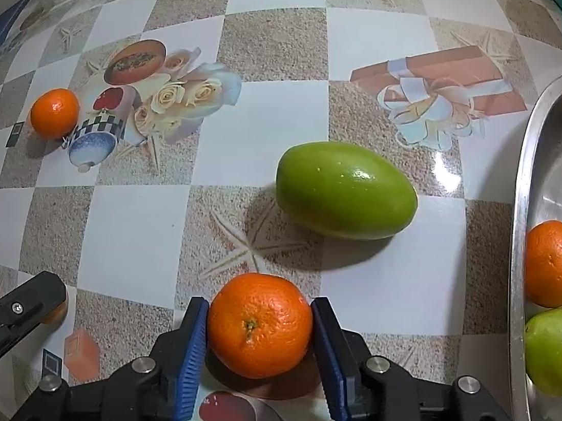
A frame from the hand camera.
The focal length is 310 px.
**Width of the green mango please.**
about 0.035m

**In three-dimensional space, how far apart are the table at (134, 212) and the steel tray at (519, 232)?**
about 0.175m

**Of the steel tray and the table, which has the smaller depth?**
the steel tray

**What is the true 3D distance from the green mango at (345, 190) to the orange at (261, 325)?**
about 0.052m

